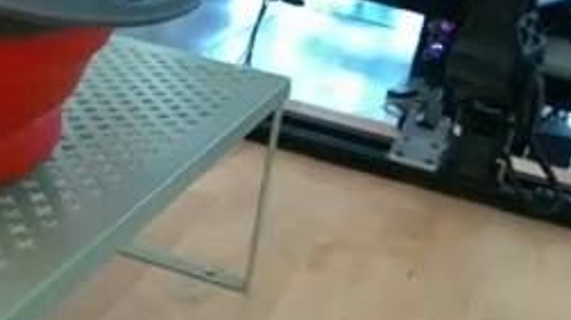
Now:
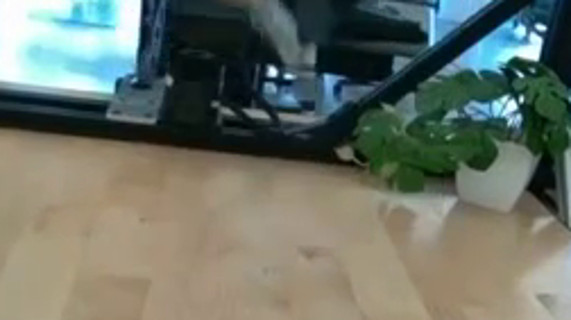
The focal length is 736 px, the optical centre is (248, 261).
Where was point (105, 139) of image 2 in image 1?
[383, 177]
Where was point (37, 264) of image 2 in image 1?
[307, 304]
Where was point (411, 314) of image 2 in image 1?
out of view
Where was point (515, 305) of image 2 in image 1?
out of view
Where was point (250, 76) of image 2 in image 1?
[542, 134]
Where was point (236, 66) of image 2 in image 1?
[529, 123]
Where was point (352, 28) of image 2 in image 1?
out of view
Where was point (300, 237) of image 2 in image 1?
out of view
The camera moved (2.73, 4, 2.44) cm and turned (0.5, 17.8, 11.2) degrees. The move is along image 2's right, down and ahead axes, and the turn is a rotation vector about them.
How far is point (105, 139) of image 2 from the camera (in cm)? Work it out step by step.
Match in image 1: (383, 177)
Lens distortion: small
With the camera's turn undone = (383, 177) rotated by (-0.5, -17.8, -11.2) degrees = (136, 182)
Parallax in y = 182 - 139 = 43 px
Pixels from centre = 182 - 261 = -79 px
Depth = (focal length * move down - pixels from centre * move ahead) / parallax = (736 * 4 - (-79) * 2.44) / 43 = (2944 - (-192.76)) / 43 = 3136.76 / 43 = 72.9 cm
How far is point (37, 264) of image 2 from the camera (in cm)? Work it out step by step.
Match in image 1: (307, 304)
Lens distortion: small
With the camera's turn undone = (307, 304) rotated by (-0.5, -17.8, -11.2) degrees = (85, 322)
Parallax in y = 322 - 264 = 58 px
Pixels from centre = 322 - 261 = 61 px
Depth = (focal length * move down - pixels from centre * move ahead) / parallax = (736 * 4 - 61 * 2.44) / 58 = (2944 - 148.84) / 58 = 2795.16 / 58 = 48.2 cm
